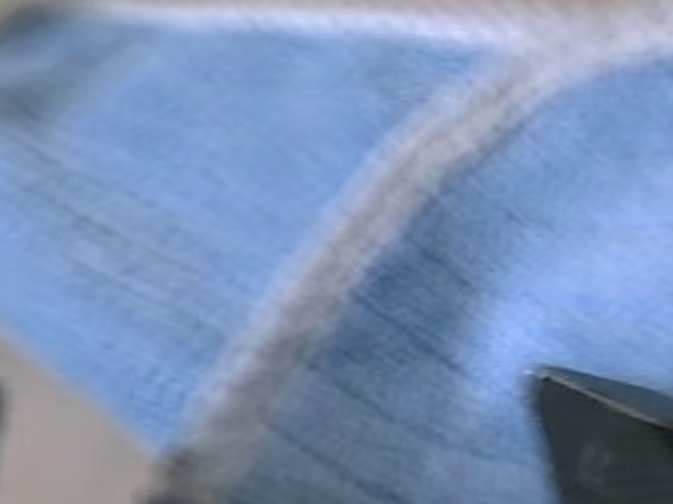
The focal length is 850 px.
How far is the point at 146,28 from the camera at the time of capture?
249mm

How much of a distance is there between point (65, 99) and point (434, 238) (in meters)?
0.153

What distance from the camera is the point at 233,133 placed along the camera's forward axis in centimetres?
19.5

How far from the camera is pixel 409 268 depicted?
13.5cm

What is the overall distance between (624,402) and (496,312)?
3.8cm

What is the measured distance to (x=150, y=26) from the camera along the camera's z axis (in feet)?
0.814

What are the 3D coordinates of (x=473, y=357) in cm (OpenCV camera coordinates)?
(1.9, 1.5, 12.3)

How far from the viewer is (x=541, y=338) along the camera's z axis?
0.121 metres

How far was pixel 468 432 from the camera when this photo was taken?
117mm

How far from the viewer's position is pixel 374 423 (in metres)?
0.121

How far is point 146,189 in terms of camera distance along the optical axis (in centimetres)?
19.8

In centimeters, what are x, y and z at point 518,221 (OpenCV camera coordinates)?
(2.7, -0.4, 13.5)

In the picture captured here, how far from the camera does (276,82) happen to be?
201 mm

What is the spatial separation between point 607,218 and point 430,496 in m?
0.047

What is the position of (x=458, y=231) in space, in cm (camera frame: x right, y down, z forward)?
(1.8, -0.3, 13.7)

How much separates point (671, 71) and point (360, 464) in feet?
0.248
